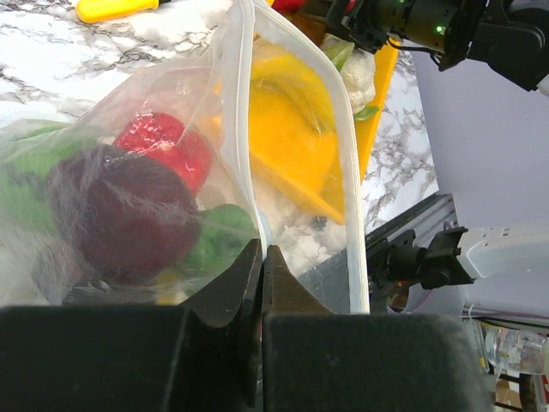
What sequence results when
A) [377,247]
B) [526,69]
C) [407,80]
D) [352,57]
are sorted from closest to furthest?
1. [526,69]
2. [352,57]
3. [377,247]
4. [407,80]

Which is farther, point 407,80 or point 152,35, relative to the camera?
point 407,80

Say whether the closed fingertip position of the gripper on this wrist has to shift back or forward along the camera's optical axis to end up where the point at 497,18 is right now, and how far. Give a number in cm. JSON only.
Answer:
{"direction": "forward", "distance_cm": 14.3}

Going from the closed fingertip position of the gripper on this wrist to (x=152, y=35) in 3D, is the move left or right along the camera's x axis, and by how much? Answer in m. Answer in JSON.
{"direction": "left", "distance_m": 0.127}

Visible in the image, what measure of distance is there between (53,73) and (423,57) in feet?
2.401

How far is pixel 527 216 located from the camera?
711 mm

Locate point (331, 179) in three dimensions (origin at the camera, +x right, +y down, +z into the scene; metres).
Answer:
(0.083, -0.046, 0.513)

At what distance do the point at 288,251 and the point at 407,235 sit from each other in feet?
1.010

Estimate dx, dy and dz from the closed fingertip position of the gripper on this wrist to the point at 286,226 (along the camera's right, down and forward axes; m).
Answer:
(0.020, 0.003, 0.318)

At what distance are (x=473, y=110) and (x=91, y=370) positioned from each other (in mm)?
848

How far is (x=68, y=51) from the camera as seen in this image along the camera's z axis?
1.000 feet

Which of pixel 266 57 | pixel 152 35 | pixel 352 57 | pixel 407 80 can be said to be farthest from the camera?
pixel 407 80

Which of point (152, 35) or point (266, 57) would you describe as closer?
point (152, 35)

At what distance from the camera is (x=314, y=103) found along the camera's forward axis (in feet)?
1.550

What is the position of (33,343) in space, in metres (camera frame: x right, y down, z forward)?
(-0.023, 0.013, 0.031)

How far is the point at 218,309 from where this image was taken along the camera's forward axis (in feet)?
0.253

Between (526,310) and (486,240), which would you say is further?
(526,310)

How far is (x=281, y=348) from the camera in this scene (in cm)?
3.2

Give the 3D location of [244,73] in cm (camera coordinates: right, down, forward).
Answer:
(-1.4, -5.8, 14.2)

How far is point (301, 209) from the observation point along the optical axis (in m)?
0.487

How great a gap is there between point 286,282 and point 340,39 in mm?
404

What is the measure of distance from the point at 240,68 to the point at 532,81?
299 millimetres

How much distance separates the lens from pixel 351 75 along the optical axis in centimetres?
44.7

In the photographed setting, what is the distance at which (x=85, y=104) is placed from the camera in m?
0.312

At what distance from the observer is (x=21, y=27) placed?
0.929ft

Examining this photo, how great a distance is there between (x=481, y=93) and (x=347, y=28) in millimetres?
464

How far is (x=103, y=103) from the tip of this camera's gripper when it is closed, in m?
0.252
